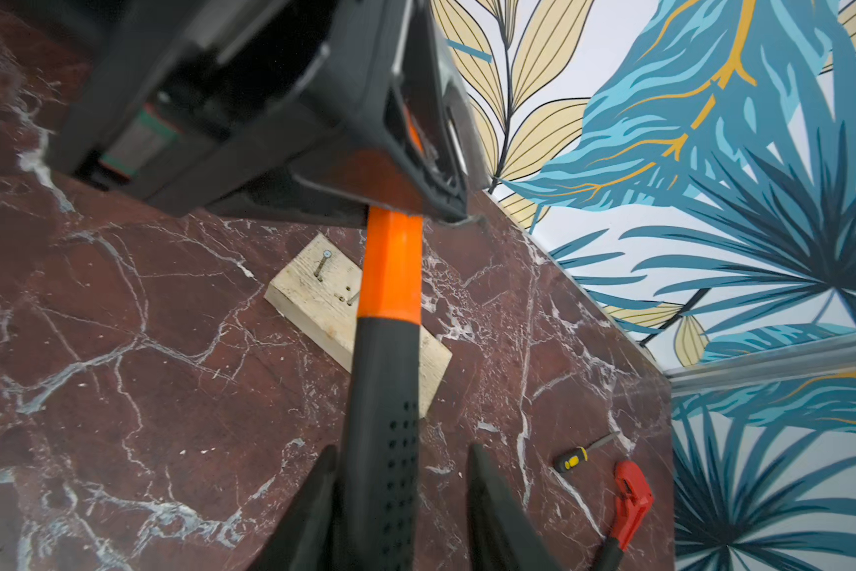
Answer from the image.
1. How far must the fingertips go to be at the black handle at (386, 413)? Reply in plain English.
The straight-line distance between the gripper tips and the black handle at (386, 413) is 0.022 meters.
